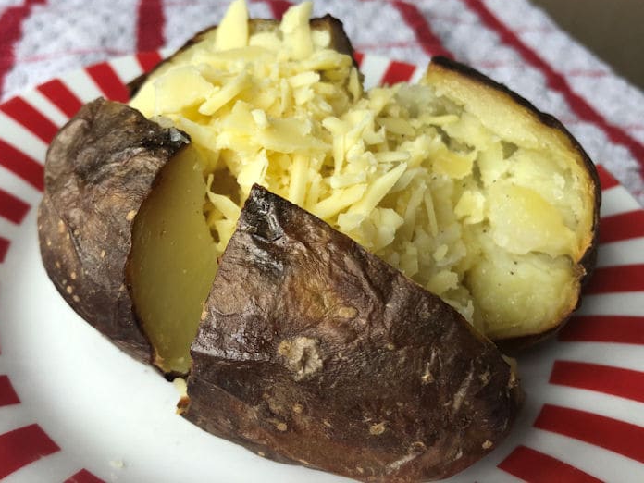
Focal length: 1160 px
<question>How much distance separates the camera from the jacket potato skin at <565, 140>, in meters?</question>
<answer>Close to 0.260m.</answer>
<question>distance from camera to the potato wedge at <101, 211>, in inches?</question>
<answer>Around 9.6in.</answer>
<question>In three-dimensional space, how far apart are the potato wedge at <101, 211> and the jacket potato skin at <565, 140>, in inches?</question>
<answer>Around 4.1in, point to point.</answer>
